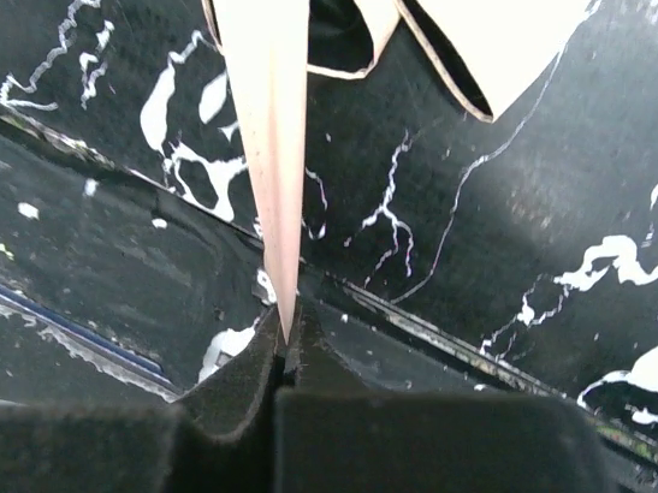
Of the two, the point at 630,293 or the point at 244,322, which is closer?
the point at 630,293

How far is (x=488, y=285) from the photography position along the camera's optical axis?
16.7 cm

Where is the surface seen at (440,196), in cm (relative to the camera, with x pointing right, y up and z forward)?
(3.3, 1.5, 15.8)

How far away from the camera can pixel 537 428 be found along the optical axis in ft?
0.11

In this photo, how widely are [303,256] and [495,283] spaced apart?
62mm

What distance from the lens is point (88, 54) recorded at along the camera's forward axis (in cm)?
15.7

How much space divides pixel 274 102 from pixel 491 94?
5.9 cm

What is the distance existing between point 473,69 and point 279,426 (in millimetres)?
122

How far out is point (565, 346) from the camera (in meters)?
0.17

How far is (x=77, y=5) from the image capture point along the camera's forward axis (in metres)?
0.15

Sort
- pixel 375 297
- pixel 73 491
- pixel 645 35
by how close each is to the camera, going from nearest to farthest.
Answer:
pixel 73 491, pixel 645 35, pixel 375 297

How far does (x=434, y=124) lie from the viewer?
15.0 cm

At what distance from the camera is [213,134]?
0.16 meters

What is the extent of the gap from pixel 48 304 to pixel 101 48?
10.3 cm

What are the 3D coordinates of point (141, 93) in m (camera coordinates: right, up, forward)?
(-0.058, 0.047, 0.160)

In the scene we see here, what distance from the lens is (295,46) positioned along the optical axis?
121 mm

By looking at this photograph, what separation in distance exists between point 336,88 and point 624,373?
0.13m

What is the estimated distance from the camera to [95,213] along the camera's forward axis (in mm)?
181

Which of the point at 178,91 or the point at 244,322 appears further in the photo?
the point at 244,322

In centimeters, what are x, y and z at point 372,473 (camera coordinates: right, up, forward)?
(0.3, -1.3, 3.1)

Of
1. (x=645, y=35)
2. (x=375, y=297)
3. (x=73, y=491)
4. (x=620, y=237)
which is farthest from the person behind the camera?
(x=375, y=297)

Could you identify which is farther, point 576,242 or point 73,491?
point 576,242

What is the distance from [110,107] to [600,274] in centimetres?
16.0
